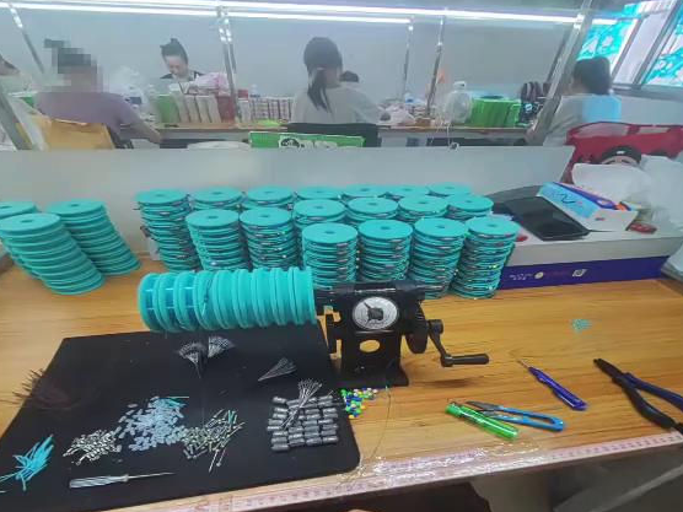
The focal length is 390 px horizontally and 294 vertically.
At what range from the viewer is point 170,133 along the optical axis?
2296 millimetres

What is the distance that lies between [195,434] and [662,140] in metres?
1.456

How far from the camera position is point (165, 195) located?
66.7 centimetres

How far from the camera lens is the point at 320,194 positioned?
2.246ft

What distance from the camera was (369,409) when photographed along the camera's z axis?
41.1 cm

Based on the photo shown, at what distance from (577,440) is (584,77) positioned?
2.834m

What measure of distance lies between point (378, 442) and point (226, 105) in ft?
8.684

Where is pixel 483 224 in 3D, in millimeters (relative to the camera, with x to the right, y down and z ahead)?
(219, -62, 610)

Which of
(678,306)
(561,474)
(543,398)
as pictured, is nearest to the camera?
(543,398)

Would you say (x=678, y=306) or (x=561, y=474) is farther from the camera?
(x=561, y=474)

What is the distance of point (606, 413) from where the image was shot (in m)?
0.411

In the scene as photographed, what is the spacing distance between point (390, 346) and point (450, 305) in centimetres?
22.6

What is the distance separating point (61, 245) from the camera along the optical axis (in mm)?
626

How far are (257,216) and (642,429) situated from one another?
0.627 meters

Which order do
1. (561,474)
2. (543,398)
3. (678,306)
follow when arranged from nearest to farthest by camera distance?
(543,398), (678,306), (561,474)

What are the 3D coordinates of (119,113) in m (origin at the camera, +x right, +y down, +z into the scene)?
(-0.982, -0.824, 1.890)

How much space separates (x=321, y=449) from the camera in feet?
1.170

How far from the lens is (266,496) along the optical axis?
12.30 inches

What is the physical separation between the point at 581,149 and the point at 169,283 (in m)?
1.256

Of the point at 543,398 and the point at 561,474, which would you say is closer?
the point at 543,398

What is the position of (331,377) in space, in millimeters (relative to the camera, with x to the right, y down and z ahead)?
(-12, 200, 458)

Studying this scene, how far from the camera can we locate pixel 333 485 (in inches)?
12.73
